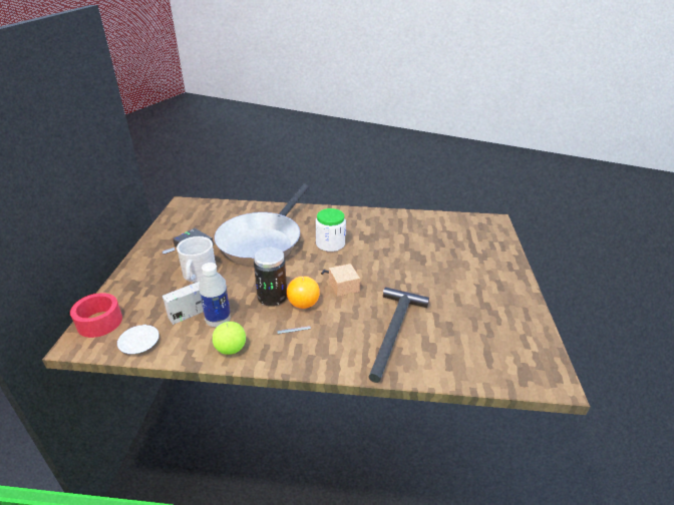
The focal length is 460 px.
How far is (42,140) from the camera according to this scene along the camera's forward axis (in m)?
1.086

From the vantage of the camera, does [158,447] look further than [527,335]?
Yes

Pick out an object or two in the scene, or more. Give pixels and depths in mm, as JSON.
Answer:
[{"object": "mug", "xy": [195, 261], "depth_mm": 1158}, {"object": "bottle", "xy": [214, 296], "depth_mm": 1011}, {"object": "pan", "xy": [259, 232], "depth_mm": 1389}]

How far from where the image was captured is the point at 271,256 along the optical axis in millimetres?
1071

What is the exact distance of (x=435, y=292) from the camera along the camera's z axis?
1.177 meters

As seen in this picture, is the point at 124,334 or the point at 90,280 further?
the point at 90,280

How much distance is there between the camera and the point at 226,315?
1059mm

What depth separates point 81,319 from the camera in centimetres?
100.7

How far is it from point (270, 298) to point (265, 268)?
0.283 ft

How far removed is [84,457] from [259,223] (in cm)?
85.0

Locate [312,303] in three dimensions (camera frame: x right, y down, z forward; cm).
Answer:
(-5.8, 12.0, 109.1)

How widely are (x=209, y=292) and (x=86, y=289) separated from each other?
1.707ft

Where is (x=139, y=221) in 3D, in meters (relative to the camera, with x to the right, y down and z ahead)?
(-0.676, -0.105, 1.575)

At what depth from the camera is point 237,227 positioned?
138.2 centimetres

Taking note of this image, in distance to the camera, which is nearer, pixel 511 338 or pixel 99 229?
pixel 511 338

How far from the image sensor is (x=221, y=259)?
128.3 cm

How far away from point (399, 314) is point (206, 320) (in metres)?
0.447

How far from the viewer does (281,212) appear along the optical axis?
4.611 ft
